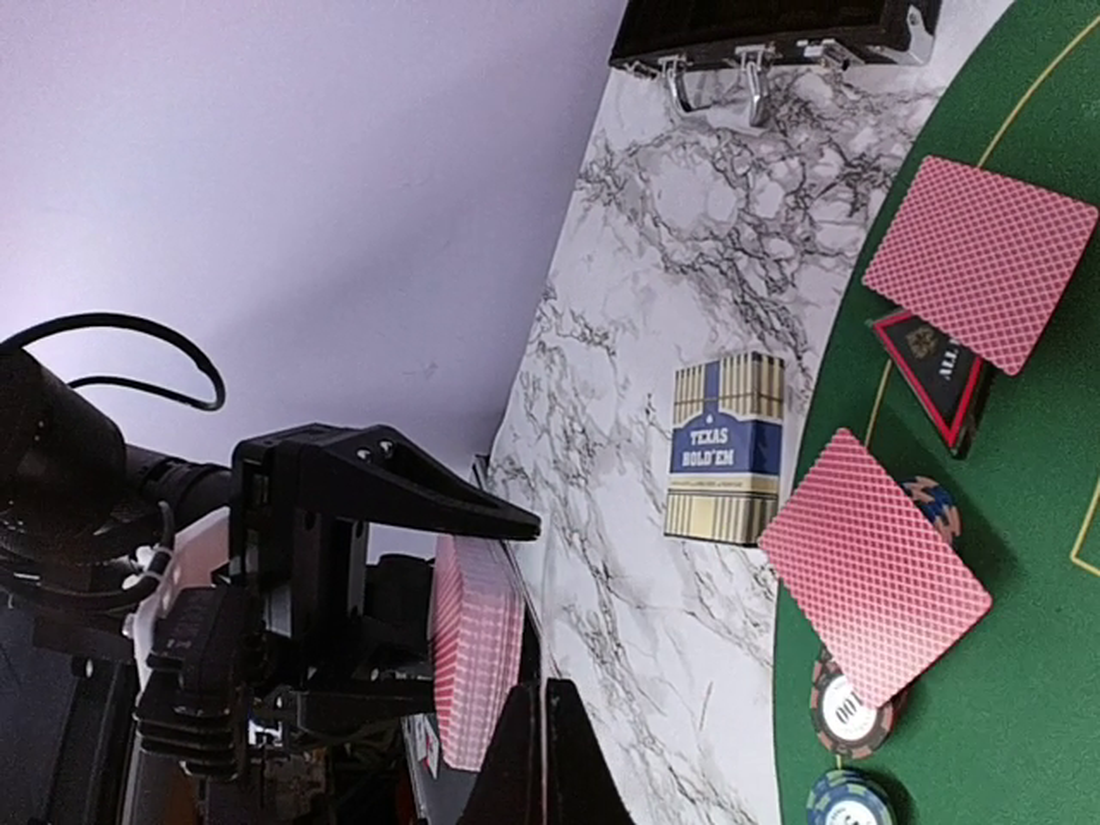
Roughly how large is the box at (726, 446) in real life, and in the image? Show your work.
Real size ~ 8.9 cm
Edges: (719, 542), (733, 355)
Apparent size = sqrt((733 - 719)**2 + (542 - 355)**2) = 188 px
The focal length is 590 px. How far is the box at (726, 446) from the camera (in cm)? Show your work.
Depth = focal length * real size / apparent size = 590 * 8.9 / 188 = 27.9 cm
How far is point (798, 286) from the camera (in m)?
0.26
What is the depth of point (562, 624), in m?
0.44
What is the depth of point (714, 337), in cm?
32.3
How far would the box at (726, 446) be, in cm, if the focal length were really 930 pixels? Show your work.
Depth = focal length * real size / apparent size = 930 * 8.9 / 188 = 44.0 cm
